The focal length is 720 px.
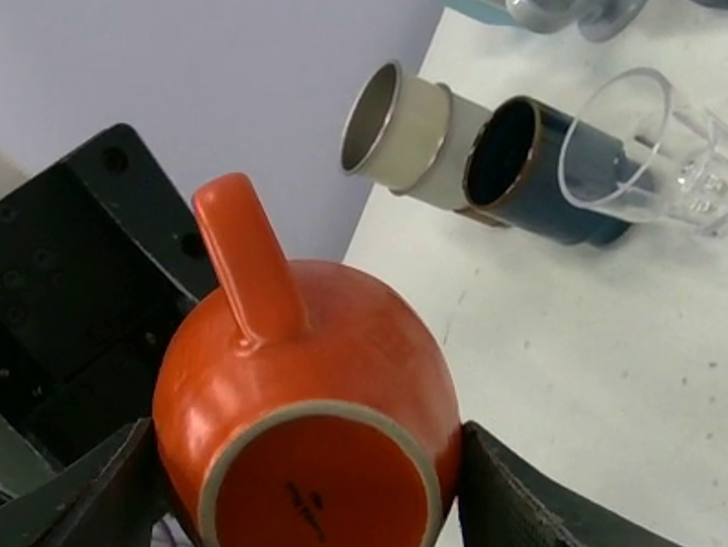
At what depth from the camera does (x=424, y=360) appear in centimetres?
12.4

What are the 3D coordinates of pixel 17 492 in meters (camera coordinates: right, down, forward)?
(-0.077, 0.049, 0.152)

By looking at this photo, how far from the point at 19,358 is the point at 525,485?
0.15m

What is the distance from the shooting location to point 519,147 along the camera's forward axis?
408 mm

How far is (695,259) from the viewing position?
353 millimetres

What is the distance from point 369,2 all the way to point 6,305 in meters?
0.65

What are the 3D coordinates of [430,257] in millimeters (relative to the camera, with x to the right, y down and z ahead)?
(53, -12, 604)

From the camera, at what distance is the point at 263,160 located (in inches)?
30.46

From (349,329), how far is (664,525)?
0.855 feet

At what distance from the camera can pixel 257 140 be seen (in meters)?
0.77

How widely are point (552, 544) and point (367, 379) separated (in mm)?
38

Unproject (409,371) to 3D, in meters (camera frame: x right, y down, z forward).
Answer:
(0.007, 0.016, 0.118)

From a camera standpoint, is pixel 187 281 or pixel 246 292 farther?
pixel 187 281

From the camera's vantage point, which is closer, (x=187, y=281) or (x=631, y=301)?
(x=187, y=281)

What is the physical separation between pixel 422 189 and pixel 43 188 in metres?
0.31

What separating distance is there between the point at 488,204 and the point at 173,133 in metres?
0.44

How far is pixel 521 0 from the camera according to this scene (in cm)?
42.0

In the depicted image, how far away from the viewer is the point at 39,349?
0.19m

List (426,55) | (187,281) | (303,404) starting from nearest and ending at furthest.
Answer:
(303,404)
(187,281)
(426,55)

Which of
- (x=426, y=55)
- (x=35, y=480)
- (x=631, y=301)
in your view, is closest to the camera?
(x=35, y=480)

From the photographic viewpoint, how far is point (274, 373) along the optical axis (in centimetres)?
10.8

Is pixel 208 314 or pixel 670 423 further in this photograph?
pixel 670 423

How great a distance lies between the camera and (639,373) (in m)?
0.36
